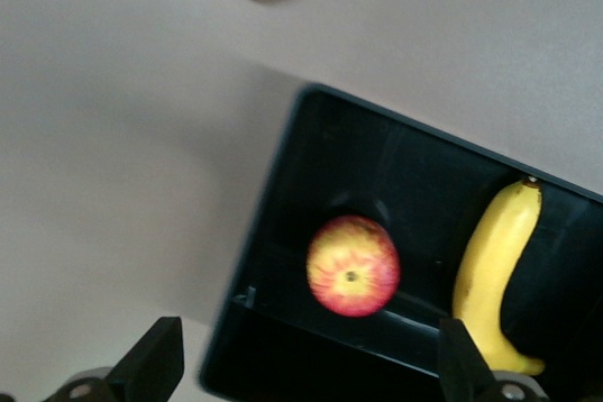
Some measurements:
Which direction, left or right, would a camera pan that heads away from the banana?
a: right
b: left
b
If crop_x is updated from the apple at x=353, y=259's center x to the banana's center x, does the crop move toward the left or right?
a: left
b: right
b
